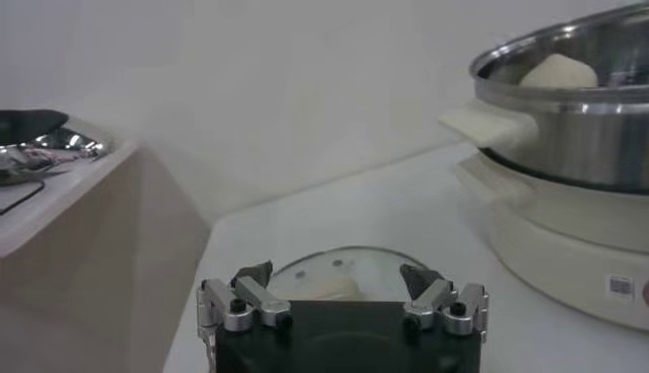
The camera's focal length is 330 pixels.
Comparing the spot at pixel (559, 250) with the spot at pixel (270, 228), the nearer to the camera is the spot at pixel (559, 250).
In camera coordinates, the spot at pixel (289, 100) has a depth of 61.7 centimetres.
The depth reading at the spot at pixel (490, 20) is 58.0 centimetres.
